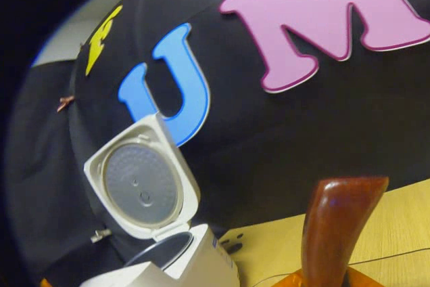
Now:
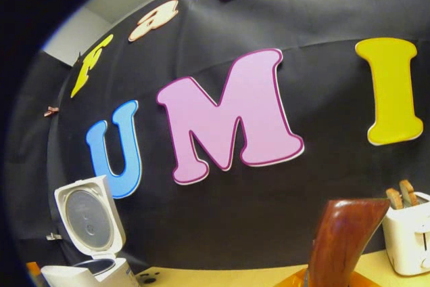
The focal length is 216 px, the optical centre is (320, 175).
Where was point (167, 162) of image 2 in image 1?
[250, 70]
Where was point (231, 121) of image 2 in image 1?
[341, 7]
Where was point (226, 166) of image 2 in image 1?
[343, 56]
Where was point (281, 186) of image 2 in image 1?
[416, 79]
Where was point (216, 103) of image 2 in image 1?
out of view
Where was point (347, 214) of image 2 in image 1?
moved
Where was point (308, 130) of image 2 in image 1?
out of view
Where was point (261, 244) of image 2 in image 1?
[390, 158]
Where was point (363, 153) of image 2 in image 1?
out of view
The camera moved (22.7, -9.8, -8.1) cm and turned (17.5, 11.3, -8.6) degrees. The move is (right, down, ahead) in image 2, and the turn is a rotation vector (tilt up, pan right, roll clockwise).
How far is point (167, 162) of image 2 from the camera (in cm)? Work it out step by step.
In image 1: (250, 70)
Lens distortion: too large to triangulate
Estimated depth ~ 47.3 cm
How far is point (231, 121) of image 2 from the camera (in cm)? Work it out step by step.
In image 1: (341, 7)
Lens distortion: too large to triangulate
Estimated depth ~ 46.2 cm
